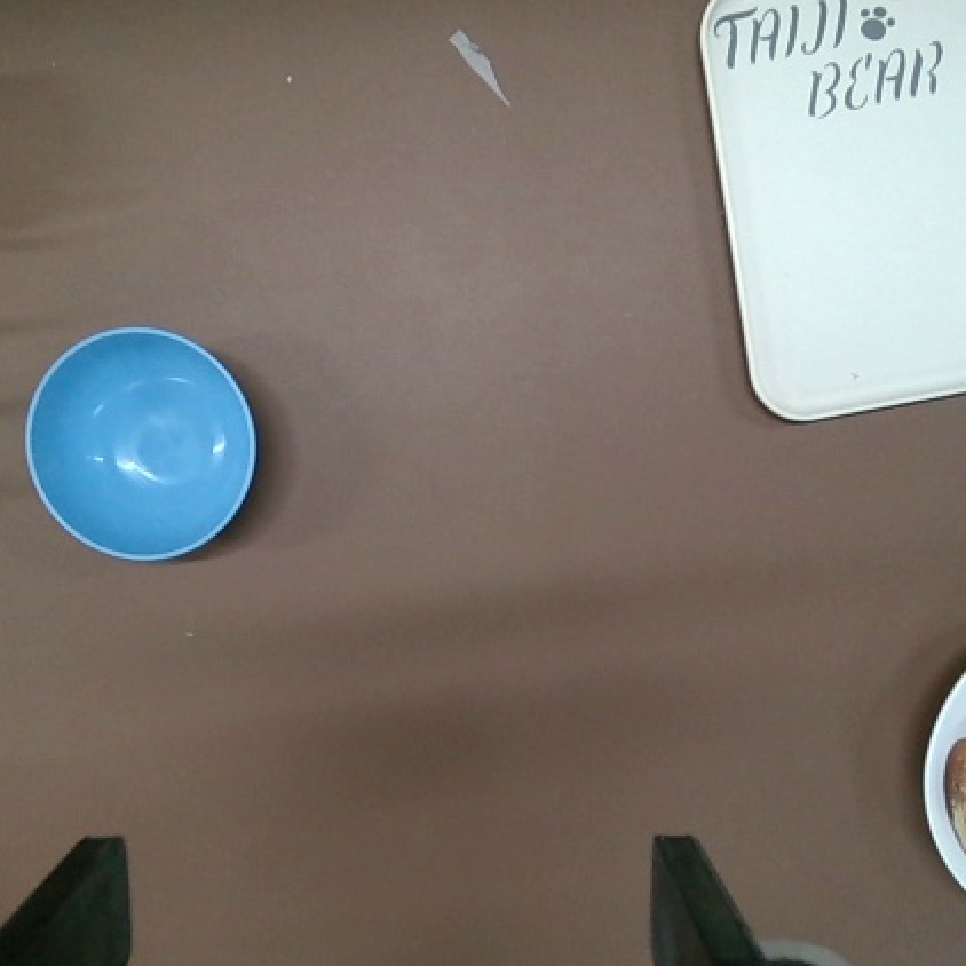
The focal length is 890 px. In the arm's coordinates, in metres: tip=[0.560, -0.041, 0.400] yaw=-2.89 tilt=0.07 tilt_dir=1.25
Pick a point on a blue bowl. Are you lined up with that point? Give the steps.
Blue bowl: at (138, 431)
Spot straight below the gripper: (455, 528)
Error right in the picture ≈ -0.196 m
Error up in the picture ≈ 0.065 m
Picture right, in the arm's axes = (cos(yaw), sin(yaw)) = (cos(-2.89), sin(-2.89)) = (-0.969, -0.249)
Picture up, in the arm's axes = (-sin(yaw), cos(yaw)) = (0.249, -0.969)
Move = error right · picture right + error up · picture up = -0.196 · (-0.969, -0.249) + 0.065 · (0.249, -0.969) = (0.206, -0.014) m
Goal = tip + move = (0.560, -0.041) + (0.206, -0.014) = (0.766, -0.055) m
Length of the move = √(0.206² + (-0.014)²) = 0.206 m
Lined up (within 0.02 m)? 0.206 ≥ 0.02, so no
